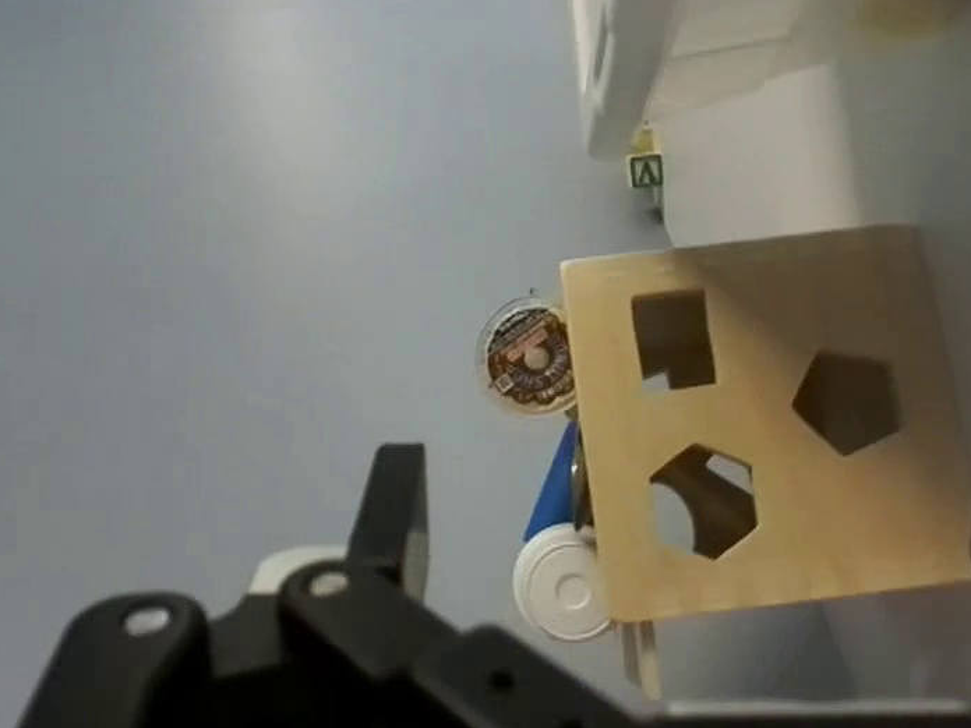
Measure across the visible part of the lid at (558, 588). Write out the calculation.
Physical size ≈ 4.5 cm
Edges: (546, 528), (569, 640)
Apparent size = √((569 - 546)² + (640 - 528)²) = 114 px
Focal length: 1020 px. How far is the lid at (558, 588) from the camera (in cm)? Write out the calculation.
Distance = focal length × physical size / apparent size = 1020 × 4.5 / 114 = 40.3 cm
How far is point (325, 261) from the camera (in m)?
1.092
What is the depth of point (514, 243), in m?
1.075
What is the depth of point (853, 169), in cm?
47.1
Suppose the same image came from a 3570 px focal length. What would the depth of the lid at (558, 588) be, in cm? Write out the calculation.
Distance = focal length × physical size / apparent size = 3570 × 4.5 / 114 = 140.9 cm
